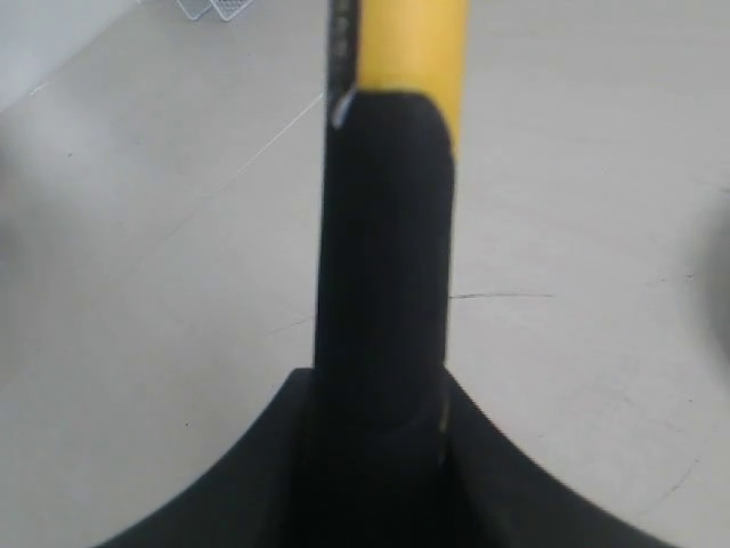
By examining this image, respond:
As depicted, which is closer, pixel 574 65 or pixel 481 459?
pixel 481 459

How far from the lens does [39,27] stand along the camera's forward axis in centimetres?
141.2

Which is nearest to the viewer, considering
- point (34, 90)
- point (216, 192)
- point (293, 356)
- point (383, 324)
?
point (383, 324)

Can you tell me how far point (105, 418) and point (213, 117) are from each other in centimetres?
44.4

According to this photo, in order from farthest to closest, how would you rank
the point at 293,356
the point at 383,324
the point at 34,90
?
the point at 34,90 > the point at 293,356 > the point at 383,324

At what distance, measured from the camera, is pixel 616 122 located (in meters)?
0.39

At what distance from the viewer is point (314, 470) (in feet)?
0.28

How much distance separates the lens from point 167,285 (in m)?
0.53

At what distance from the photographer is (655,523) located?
0.748 ft

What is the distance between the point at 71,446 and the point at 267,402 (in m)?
0.18

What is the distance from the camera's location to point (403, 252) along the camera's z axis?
2.78 inches

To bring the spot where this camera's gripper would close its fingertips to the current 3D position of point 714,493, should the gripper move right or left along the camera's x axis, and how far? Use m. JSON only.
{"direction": "right", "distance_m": 0.138}

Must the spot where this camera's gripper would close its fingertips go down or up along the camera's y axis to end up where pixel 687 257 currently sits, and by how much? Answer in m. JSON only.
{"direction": "up", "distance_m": 0.031}

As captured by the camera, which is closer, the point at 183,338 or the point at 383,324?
the point at 383,324

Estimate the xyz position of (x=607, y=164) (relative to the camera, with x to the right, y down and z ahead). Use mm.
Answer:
(159, -57, 369)

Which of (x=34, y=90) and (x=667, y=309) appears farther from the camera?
(x=34, y=90)

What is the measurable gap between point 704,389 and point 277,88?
0.60 m

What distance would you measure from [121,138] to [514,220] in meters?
0.72

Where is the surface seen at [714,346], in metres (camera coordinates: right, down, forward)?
(0.162, 0.044, 0.262)

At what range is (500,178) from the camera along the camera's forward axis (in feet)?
1.35

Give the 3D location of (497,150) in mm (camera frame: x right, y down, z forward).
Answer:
(104, -78, 434)

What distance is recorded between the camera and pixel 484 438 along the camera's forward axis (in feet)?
0.28

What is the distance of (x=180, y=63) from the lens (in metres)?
1.00

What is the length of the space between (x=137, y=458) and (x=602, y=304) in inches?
12.72

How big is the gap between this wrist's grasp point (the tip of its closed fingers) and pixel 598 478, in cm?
17.6

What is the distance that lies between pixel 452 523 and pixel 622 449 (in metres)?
0.20

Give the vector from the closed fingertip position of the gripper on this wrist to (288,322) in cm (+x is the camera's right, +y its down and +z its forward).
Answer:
(-5.7, 1.8, 29.6)
